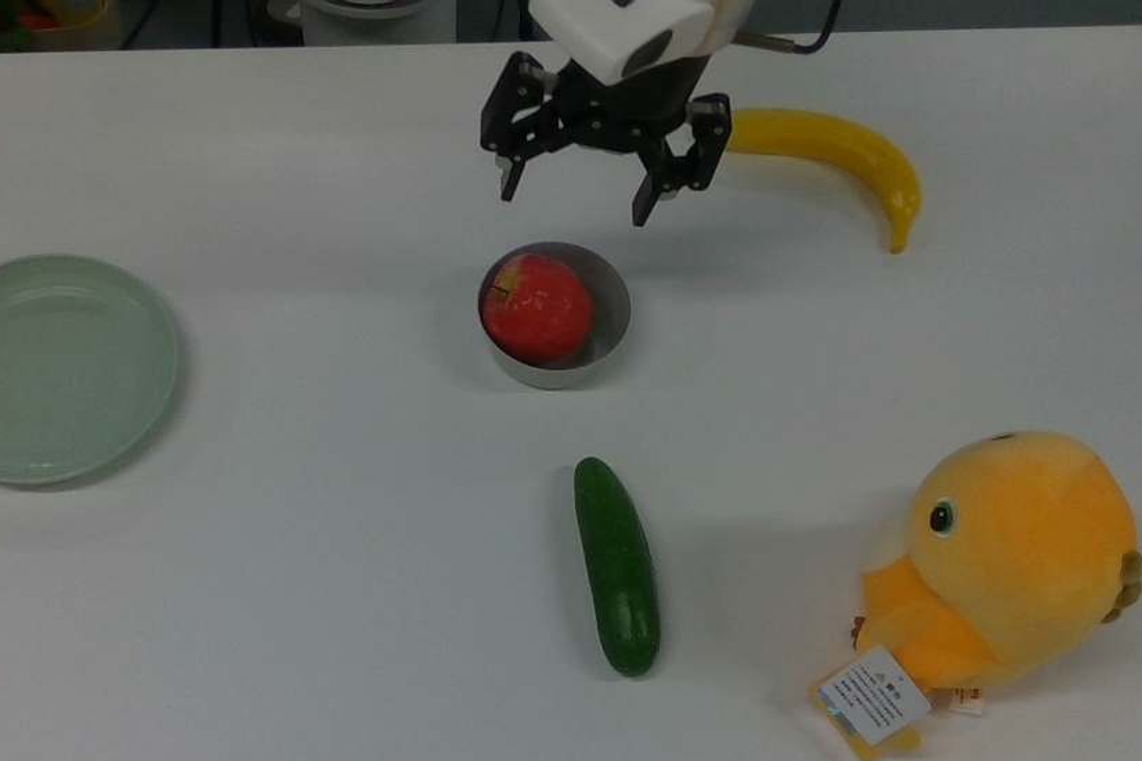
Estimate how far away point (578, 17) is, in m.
0.627
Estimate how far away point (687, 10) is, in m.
0.629
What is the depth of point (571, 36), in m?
0.630
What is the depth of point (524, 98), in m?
0.736
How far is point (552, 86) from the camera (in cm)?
73.7
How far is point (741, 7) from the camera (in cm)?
64.9
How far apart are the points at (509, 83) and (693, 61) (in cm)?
11.4
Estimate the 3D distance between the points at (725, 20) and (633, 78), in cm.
6.1
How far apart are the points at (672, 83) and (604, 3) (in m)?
0.081
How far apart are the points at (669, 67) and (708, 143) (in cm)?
9.4
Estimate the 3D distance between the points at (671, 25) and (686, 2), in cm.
1.4
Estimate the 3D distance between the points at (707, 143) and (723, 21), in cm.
12.0
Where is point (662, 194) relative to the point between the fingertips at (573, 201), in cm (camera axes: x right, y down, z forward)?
5.8, 0.0, -1.8
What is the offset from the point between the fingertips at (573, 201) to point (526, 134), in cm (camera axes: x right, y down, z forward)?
-3.4, -3.1, -4.7
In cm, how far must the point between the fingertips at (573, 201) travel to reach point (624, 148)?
6.8
